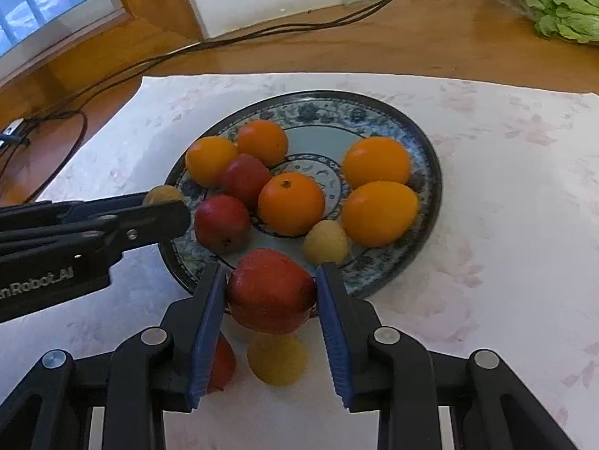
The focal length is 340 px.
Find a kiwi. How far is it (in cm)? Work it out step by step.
Location: (325, 242)
Edges: (303, 243), (348, 243)
Size in the image = 348 - 303 = 45 px
Actual size ≈ 2.2 cm
Distance from the camera = focal length · actual size / size in the image = 340 · 2.2 / 45 = 16.6 cm
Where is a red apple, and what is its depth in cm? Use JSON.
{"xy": [272, 291], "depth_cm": 11.1}
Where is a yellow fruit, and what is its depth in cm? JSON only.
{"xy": [277, 357], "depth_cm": 13.2}
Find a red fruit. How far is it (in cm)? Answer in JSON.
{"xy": [222, 363], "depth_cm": 13.4}
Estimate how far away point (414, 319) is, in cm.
14.3
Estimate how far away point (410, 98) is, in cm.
25.9
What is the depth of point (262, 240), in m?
0.193
